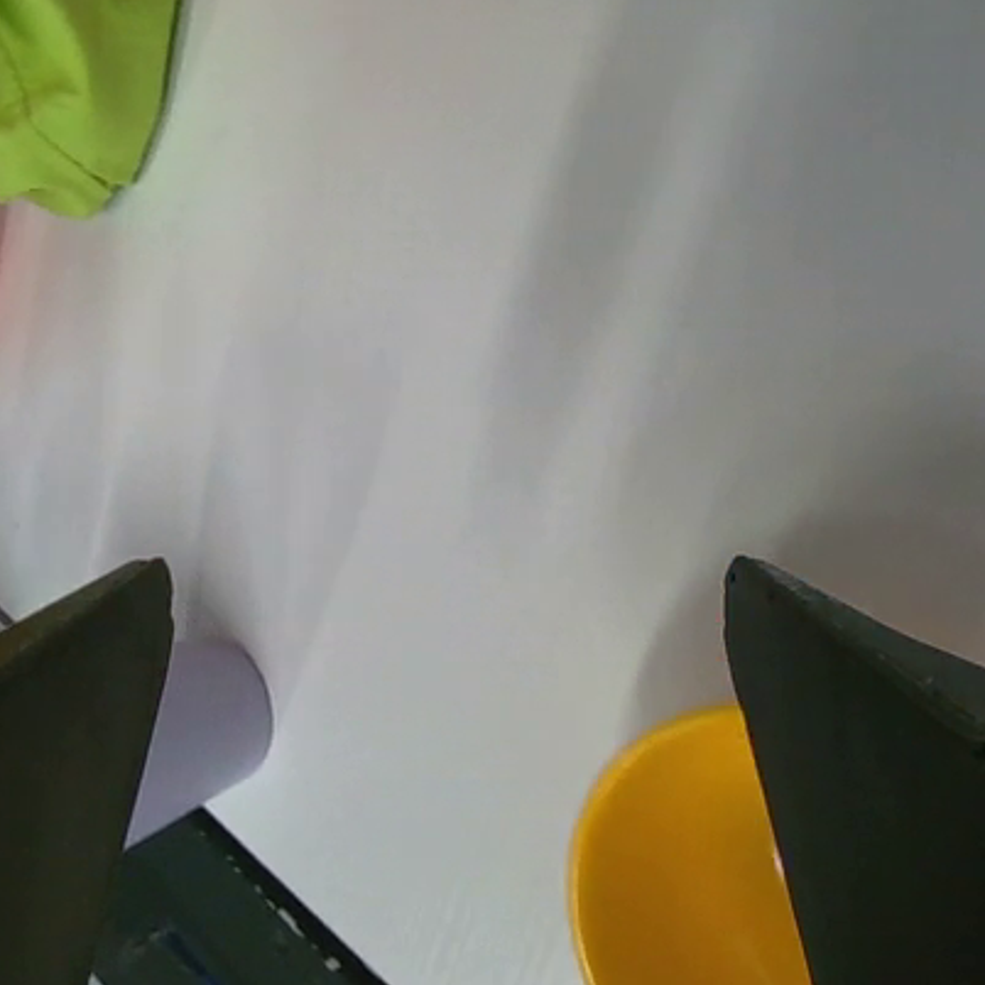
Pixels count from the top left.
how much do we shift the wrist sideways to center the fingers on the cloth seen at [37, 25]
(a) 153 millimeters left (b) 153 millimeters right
(a) 153 millimeters left

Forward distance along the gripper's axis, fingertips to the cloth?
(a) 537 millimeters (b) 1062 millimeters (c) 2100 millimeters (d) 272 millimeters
(d) 272 millimeters

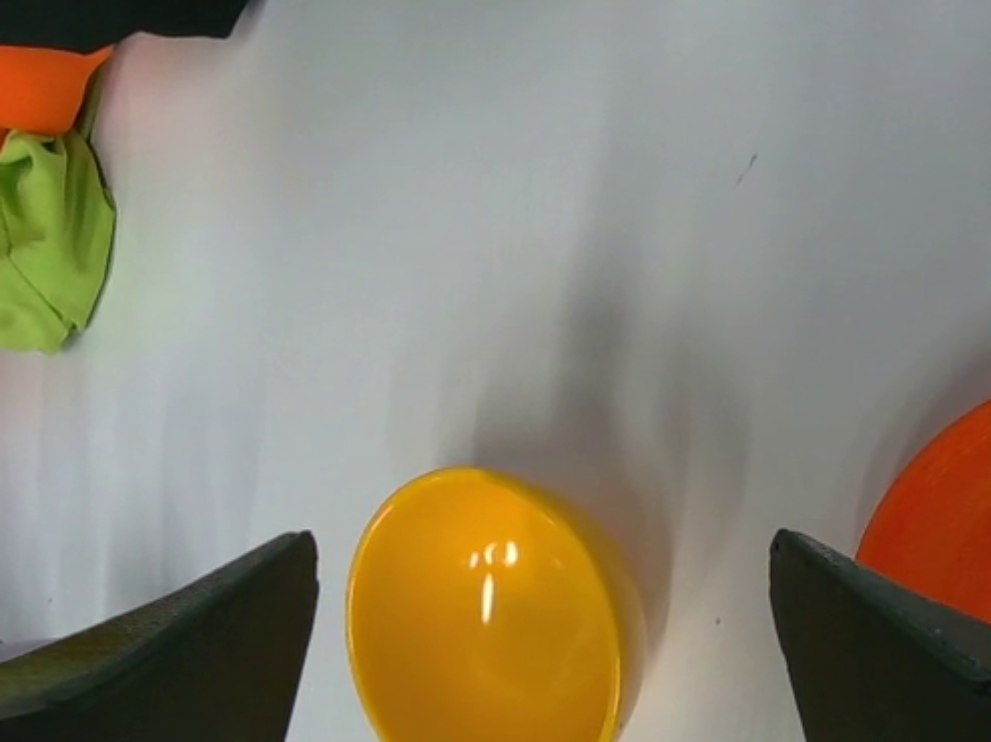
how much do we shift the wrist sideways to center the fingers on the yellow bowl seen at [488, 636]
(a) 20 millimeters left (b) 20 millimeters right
(a) 20 millimeters left

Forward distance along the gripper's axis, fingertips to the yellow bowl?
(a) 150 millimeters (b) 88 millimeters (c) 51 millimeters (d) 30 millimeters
(c) 51 millimeters

